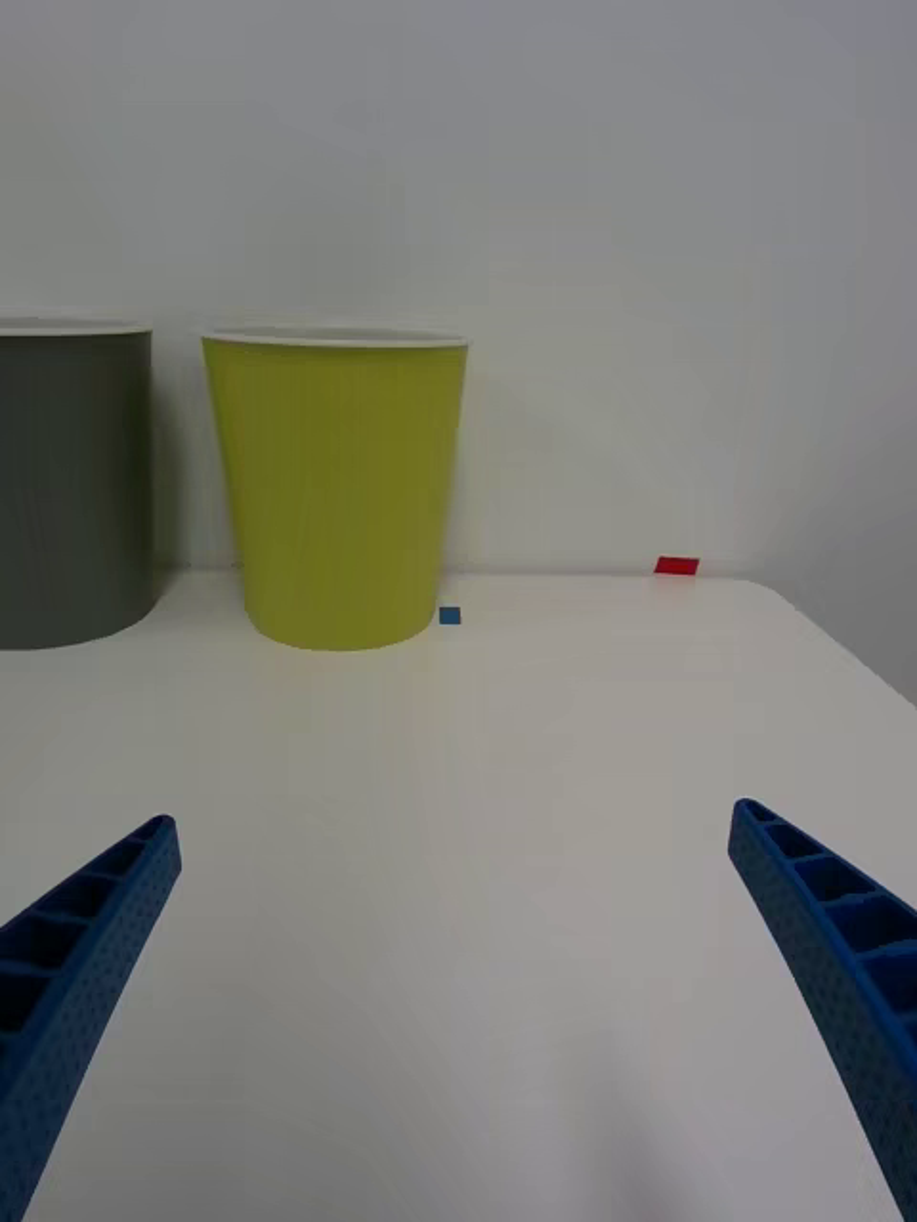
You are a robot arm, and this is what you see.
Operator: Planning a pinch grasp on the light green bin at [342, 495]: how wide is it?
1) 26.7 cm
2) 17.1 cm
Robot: 2
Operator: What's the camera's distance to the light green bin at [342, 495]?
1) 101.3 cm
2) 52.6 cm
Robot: 2
